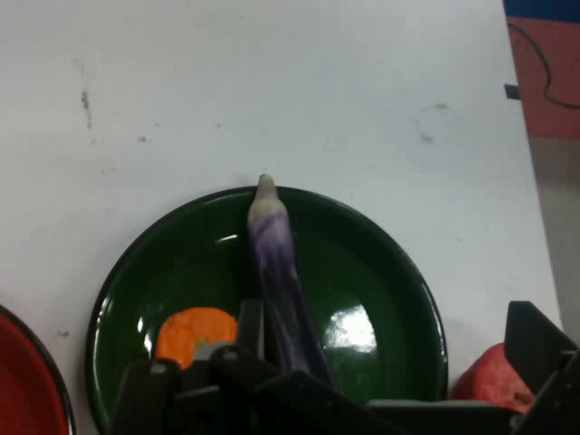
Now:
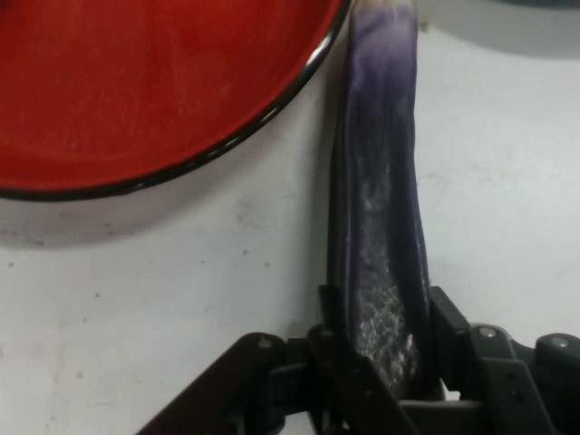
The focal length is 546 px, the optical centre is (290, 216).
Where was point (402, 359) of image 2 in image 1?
out of view
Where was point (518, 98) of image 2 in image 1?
out of view
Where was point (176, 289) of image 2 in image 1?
out of view
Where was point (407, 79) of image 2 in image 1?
moved
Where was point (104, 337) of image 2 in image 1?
out of view
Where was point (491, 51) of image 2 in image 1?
out of view
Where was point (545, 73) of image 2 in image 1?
out of view
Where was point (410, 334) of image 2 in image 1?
out of view
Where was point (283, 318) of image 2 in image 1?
out of view
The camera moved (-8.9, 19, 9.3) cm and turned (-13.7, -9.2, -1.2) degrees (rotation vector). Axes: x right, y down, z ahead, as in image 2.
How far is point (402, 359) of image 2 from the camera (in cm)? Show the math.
In image 1: out of view, so can't triangulate
Estimated depth ≈ 16.8 cm
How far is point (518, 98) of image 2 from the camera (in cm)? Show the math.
In image 1: out of view, so can't triangulate
Estimated depth ≈ 23.3 cm
